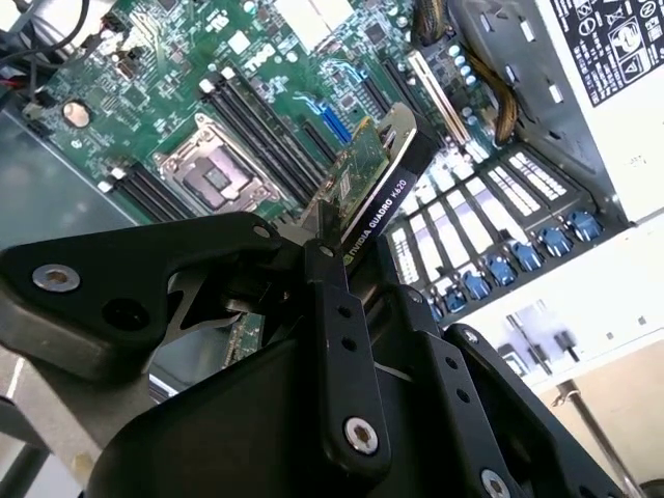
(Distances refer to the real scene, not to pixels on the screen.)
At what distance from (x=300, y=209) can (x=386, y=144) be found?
259 millimetres

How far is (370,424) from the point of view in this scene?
67mm

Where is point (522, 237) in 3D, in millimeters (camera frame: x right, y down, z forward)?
(135, -8, 287)

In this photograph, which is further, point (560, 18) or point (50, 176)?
point (50, 176)

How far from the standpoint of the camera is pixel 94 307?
0.220 ft

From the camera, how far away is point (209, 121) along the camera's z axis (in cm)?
34.8

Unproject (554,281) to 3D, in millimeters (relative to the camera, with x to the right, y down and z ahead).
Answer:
(142, 21, 258)

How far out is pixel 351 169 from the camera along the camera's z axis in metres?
0.162

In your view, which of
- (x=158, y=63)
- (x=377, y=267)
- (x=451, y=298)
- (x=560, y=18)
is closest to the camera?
(x=377, y=267)

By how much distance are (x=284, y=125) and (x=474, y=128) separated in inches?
6.43

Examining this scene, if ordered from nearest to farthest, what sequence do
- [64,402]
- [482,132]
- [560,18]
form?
[64,402] → [560,18] → [482,132]

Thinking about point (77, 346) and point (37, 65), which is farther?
point (37, 65)

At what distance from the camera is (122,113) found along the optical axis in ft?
1.129

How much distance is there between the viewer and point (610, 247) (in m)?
0.246

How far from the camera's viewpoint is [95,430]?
60mm

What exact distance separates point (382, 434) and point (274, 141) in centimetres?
32.1

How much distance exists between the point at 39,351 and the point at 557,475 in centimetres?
9.3

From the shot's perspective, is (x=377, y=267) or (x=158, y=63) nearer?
(x=377, y=267)

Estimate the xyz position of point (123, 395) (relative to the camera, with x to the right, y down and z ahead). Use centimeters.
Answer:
(-3.4, 2.4, 6.7)

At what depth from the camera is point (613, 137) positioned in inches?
8.40

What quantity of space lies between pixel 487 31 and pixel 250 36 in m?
0.173

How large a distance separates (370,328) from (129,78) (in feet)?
1.039

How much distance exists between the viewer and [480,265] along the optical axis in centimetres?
29.8
